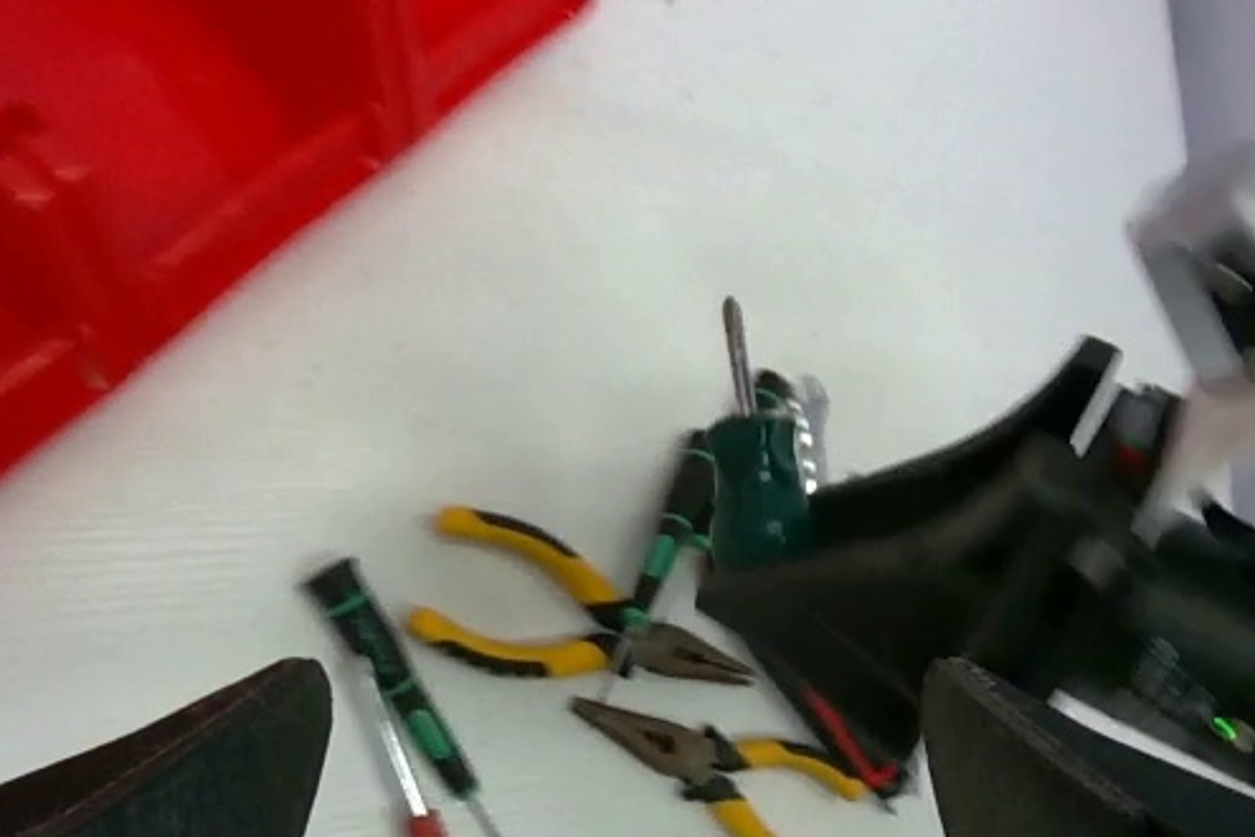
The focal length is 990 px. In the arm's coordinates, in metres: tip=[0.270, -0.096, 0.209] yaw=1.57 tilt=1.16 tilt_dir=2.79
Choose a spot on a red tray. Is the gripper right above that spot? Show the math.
Red tray: pixel (21, 125)
Where the gripper would land: (228, 703)
Error right in the image ~ -0.076 m
Error up in the image ~ 0.134 m
Image right, in the arm's axes = (cos(yaw), sin(yaw)) = (cos(1.57), sin(1.57)) = (0.001, 1.000)
Image up, in the arm's axes = (-sin(yaw), cos(yaw)) = (-1.000, 0.001)
Move = error right * image right + error up * image up = -0.076 * (0.001, 1.000) + 0.134 * (-1.000, 0.001) = (-0.134, -0.076) m
New position = tip + move = (0.270, -0.096) + (-0.134, -0.076) = (0.136, -0.172) m
Length of the move = sqrt((-0.134)**2 + (-0.076)**2) = 0.154 m
Lined up (within 0.02 m)? 0.154 >= 0.02, so no
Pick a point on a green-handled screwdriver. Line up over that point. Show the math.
Green-handled screwdriver: pixel (335, 587)
Where the gripper would land: (228, 703)
Error right in the image ~ 0.029 m
Error up in the image ~ 0.039 m
Image right, in the arm's axes = (cos(yaw), sin(yaw)) = (cos(1.57), sin(1.57)) = (0.001, 1.000)
Image up, in the arm's axes = (-sin(yaw), cos(yaw)) = (-1.000, 0.001)
Move = error right * image right + error up * image up = 0.029 * (0.001, 1.000) + 0.039 * (-1.000, 0.001) = (-0.039, 0.029) m
New position = tip + move = (0.270, -0.096) + (-0.039, 0.029) = (0.231, -0.067) m
Length of the move = sqrt((-0.039)**2 + 0.029**2) = 0.049 m
Lined up before the move (within 0.02 m)? 0.049 >= 0.02, so no
